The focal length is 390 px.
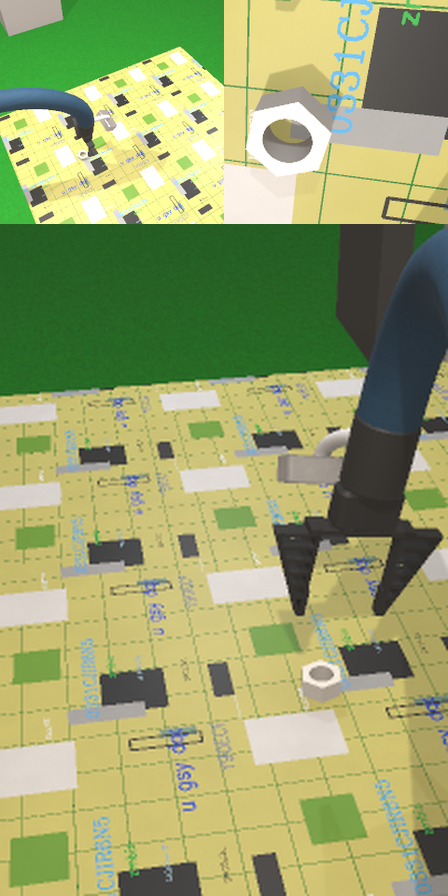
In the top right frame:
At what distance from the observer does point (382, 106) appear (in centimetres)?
16.9

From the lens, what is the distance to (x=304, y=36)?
0.157 meters

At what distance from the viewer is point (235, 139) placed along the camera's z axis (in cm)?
17.7

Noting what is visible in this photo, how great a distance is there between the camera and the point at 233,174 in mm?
185

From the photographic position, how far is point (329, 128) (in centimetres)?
15.8

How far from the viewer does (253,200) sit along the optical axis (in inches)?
7.55
